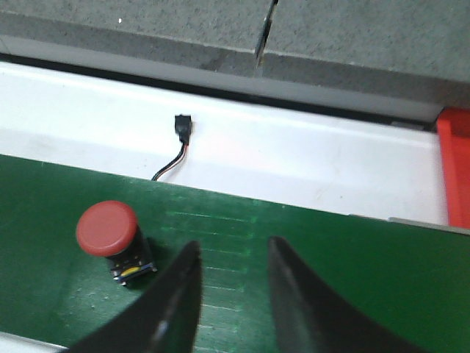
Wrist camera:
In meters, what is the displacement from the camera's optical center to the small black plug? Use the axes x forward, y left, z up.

[0.438, 0.059, 0.052]

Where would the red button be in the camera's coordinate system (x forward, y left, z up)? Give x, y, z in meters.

[0.237, 0.082, -0.039]

